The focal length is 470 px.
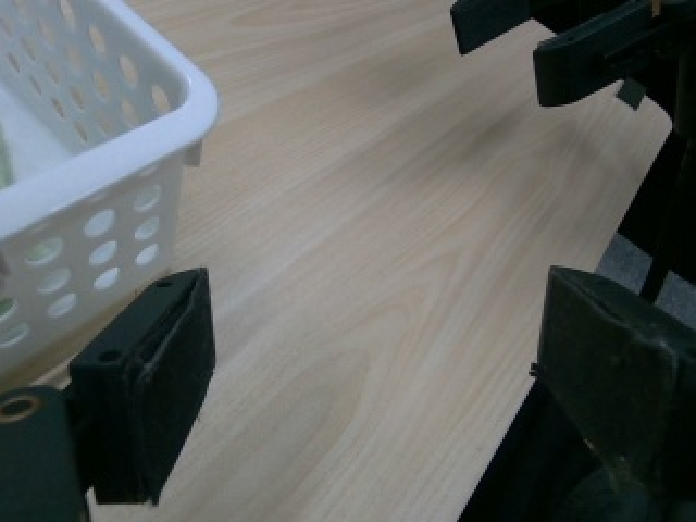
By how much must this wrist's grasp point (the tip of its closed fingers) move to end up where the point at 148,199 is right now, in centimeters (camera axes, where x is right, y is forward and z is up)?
(-6.6, 2.2, 2.5)

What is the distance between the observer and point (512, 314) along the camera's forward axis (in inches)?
9.02

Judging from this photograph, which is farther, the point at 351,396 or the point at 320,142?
the point at 320,142

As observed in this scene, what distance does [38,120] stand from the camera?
0.649 feet

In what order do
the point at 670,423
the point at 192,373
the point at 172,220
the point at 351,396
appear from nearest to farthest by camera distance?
the point at 670,423, the point at 192,373, the point at 172,220, the point at 351,396

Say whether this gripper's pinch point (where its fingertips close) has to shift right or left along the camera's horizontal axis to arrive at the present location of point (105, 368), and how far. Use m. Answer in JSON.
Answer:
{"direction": "left", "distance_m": 0.041}

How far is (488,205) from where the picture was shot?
0.269 meters

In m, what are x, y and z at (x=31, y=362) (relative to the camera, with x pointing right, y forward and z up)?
(-0.101, 0.148, -0.032)

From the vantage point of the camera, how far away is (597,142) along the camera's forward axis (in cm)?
35.3

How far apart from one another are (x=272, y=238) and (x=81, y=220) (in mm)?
96

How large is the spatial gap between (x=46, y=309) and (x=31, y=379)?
0.029 metres

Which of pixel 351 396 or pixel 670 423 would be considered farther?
pixel 351 396

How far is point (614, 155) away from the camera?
0.350 metres

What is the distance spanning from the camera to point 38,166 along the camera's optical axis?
18.9 cm

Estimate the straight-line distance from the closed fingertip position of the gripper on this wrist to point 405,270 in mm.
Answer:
110

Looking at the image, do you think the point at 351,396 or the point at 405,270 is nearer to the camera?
the point at 351,396

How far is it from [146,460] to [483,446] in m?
0.150

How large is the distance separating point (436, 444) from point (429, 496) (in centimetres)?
1.9

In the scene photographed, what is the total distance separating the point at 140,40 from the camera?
12.6cm

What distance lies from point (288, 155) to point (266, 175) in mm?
19

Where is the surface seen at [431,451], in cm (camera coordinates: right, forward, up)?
(3.1, 17.6, -7.1)

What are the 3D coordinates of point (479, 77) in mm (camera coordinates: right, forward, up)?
(98, 351, 137)

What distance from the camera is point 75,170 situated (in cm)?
9.6

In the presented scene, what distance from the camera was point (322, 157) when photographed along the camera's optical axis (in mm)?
247

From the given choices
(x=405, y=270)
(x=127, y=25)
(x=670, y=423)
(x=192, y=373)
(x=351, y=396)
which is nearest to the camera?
(x=670, y=423)

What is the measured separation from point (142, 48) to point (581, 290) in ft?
0.406

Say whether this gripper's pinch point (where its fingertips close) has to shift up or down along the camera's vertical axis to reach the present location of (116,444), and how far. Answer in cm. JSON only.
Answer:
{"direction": "down", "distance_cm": 1.8}
